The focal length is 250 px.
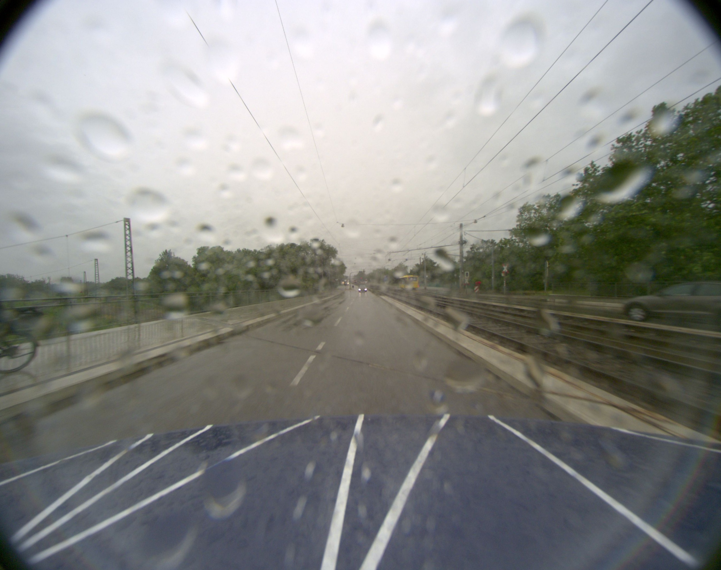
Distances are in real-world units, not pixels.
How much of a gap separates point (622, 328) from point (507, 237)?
3994 centimetres

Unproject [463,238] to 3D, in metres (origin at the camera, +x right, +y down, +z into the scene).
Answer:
(15.25, -7.41, 38.03)

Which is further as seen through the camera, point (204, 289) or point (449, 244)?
point (204, 289)

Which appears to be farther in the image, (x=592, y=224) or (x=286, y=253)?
(x=286, y=253)

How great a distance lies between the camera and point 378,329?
355 inches

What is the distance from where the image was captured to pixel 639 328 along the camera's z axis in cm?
789

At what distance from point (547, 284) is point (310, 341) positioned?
40.0 m

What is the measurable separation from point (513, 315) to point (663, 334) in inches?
179

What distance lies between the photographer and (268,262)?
185 feet

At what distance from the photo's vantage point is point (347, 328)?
9.76 metres

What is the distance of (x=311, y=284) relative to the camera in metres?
47.1

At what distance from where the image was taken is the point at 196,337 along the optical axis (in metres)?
8.05

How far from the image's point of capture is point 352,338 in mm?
7988

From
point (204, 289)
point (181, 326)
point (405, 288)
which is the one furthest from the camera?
point (204, 289)

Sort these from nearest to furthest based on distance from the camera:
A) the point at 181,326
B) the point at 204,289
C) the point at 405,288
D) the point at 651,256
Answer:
1. the point at 181,326
2. the point at 651,256
3. the point at 405,288
4. the point at 204,289

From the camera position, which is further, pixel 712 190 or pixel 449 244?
pixel 449 244

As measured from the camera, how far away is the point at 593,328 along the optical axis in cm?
830

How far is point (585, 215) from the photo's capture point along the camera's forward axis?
2254 centimetres

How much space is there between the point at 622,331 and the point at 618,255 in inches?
611

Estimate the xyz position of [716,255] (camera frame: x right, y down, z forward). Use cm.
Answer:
(2265, -208, 1616)

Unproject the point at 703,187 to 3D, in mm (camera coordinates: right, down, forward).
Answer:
(22136, -6487, 16407)

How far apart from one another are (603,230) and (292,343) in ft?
83.7

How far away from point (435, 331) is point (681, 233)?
19569 millimetres
